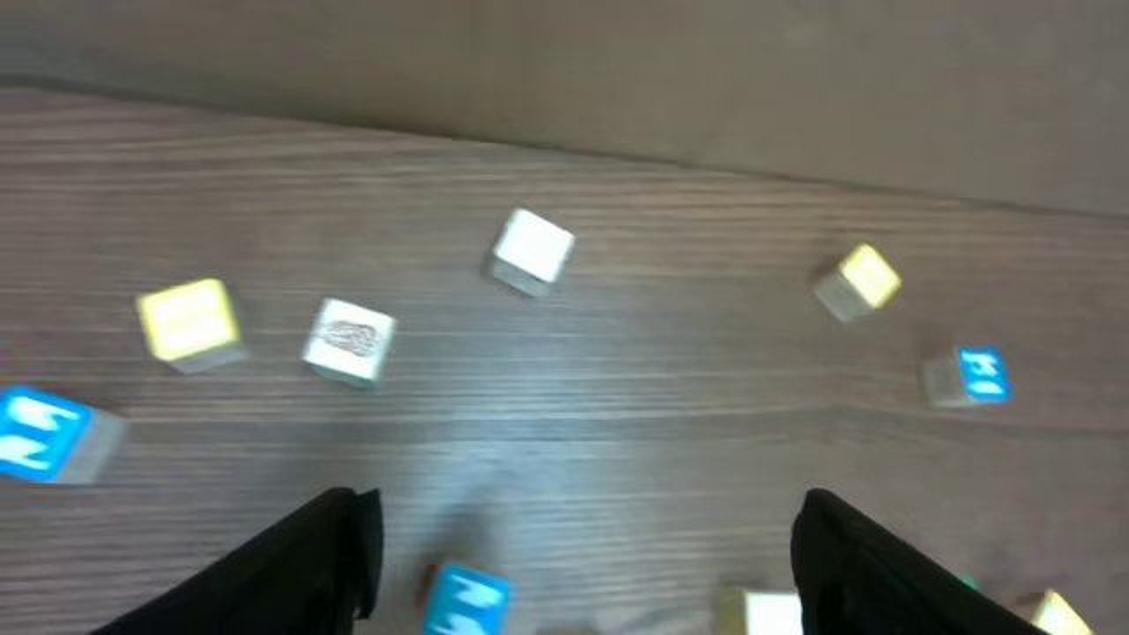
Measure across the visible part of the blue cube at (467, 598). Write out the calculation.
Actual span ≈ 3.3 cm
Edges: (427, 598), (507, 598)
Span in the image = 507 − 427 = 80 px
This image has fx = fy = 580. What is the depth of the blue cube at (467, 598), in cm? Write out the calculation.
Distance from the camera = focal length × actual span ÷ span in the image = 580 × 3.3 ÷ 80 = 23.9 cm
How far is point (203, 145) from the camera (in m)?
0.300
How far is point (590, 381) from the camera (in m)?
0.315
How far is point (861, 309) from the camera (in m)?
0.348
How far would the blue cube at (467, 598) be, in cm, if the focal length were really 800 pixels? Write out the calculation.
Distance from the camera = focal length × actual span ÷ span in the image = 800 × 3.3 ÷ 80 = 33.0 cm
